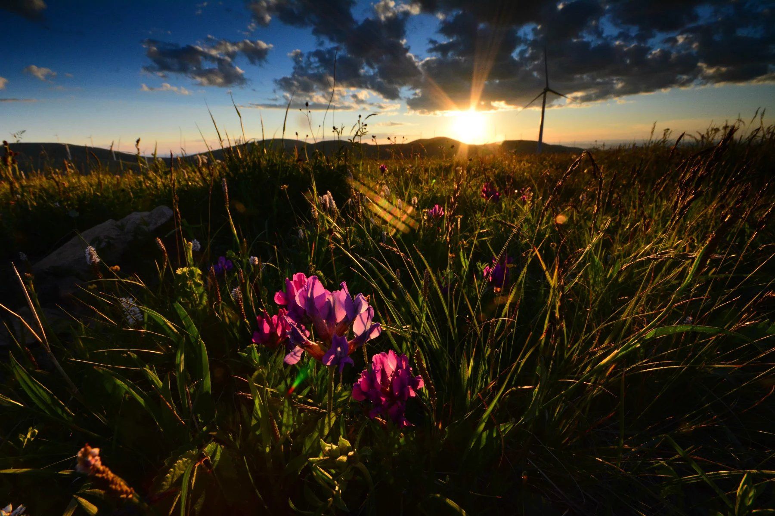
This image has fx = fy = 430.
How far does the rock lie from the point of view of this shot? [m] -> ~1.24 m
